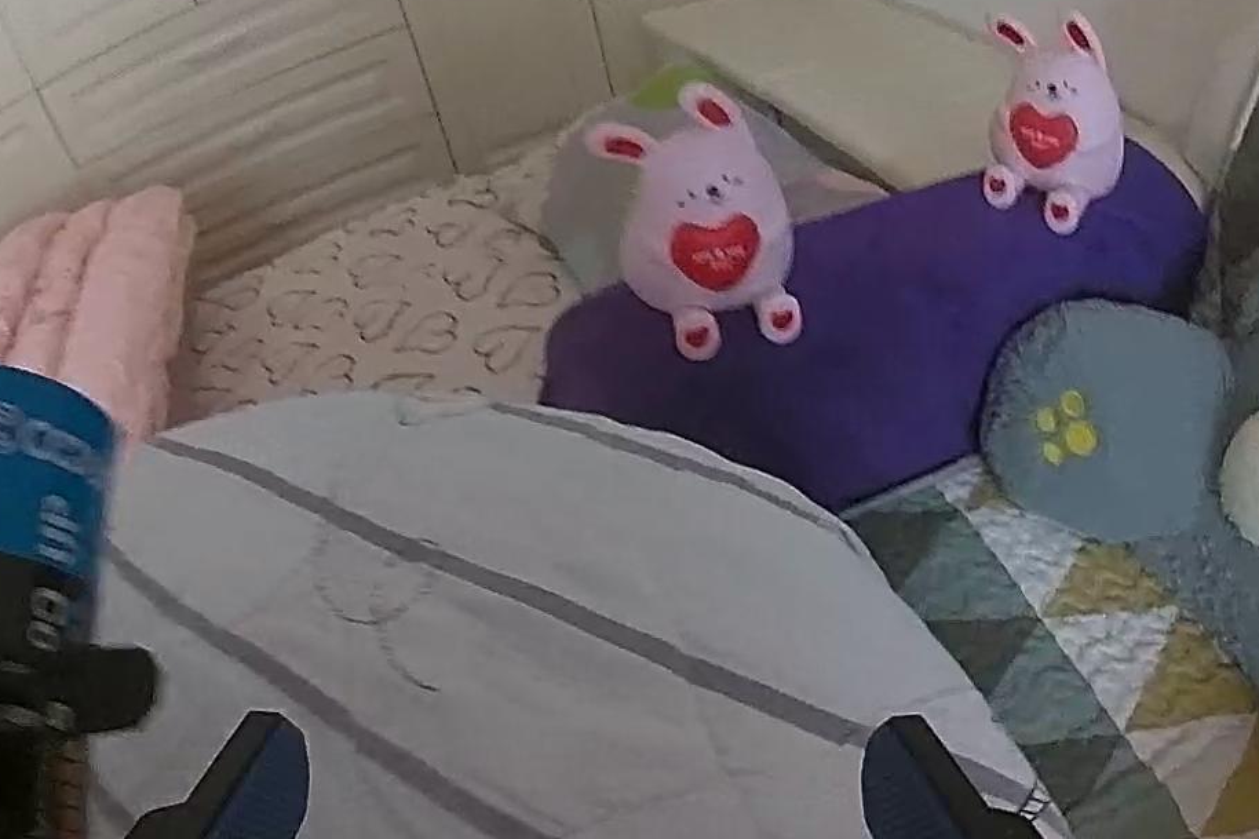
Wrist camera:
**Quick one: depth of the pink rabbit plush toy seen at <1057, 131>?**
approx. 51.9 cm

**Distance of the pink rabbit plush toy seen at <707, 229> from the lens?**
approx. 49.6 cm

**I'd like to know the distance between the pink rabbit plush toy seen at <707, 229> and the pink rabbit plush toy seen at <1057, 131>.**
approx. 30.2 cm

